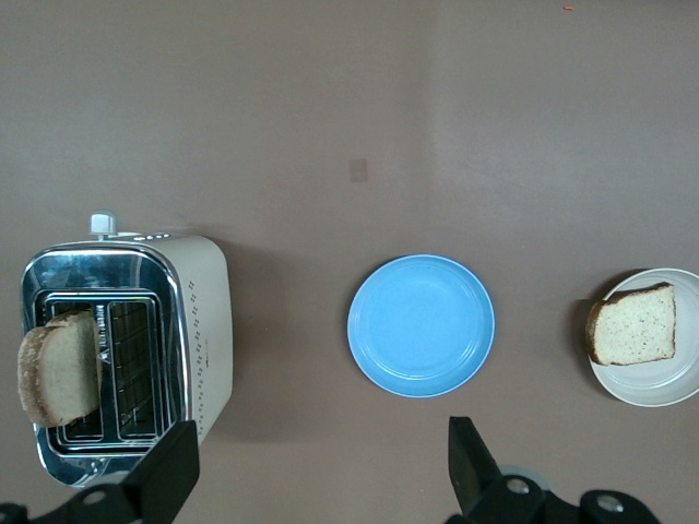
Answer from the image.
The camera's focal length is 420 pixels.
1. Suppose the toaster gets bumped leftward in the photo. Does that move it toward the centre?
no
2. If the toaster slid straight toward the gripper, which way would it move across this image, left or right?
right
